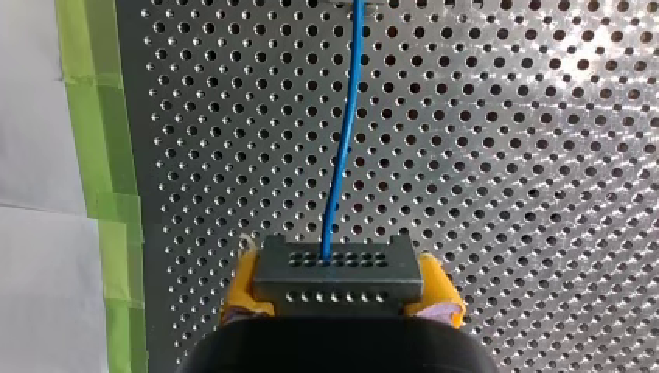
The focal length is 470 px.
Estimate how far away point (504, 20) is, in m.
0.340
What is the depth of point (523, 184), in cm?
37.7
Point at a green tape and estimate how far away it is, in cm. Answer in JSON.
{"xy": [86, 16], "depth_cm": 36.9}
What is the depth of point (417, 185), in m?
0.386
